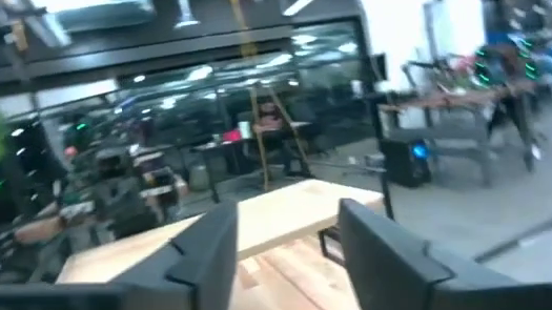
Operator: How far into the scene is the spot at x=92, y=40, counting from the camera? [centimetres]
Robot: About 362.2 centimetres.
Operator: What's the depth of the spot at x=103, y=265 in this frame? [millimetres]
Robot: About 411 millimetres.
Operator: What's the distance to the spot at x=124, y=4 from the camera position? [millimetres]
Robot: About 3612 millimetres.
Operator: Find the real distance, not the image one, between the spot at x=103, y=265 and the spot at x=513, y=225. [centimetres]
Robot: About 260.4 centimetres.
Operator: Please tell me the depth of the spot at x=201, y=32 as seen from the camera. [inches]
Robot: About 158.8 inches.
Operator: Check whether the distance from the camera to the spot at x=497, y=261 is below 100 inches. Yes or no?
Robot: Yes.
